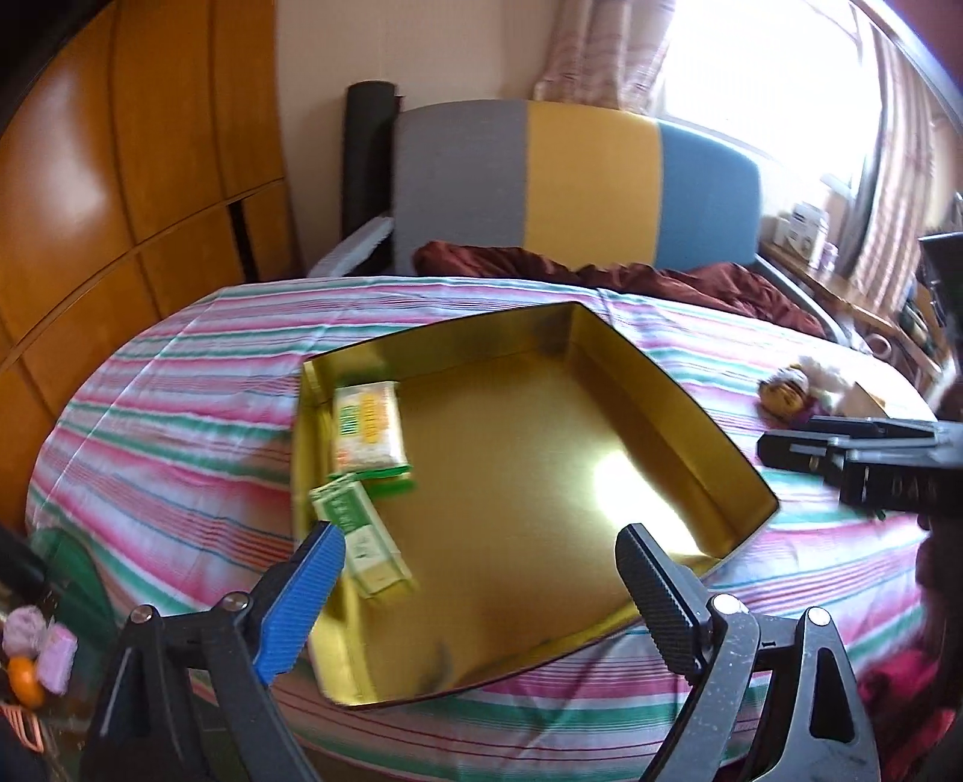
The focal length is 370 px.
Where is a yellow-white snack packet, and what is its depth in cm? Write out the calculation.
Position in the image: (368, 427)
Edge pixels: (331, 432), (402, 430)
Apparent size = √((402 - 331)² + (432 - 430)²) = 71 px
Real size ≈ 5.5 cm
Distance = focal length · real size / apparent size = 370 · 5.5 / 71 = 28.7 cm
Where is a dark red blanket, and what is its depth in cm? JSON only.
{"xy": [632, 277], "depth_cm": 51.3}
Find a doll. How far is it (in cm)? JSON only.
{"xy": [783, 388], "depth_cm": 29.8}
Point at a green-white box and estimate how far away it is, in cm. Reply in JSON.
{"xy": [362, 539], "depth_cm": 19.3}
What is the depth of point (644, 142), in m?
0.718
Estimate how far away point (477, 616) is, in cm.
19.4
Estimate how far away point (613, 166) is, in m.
0.770
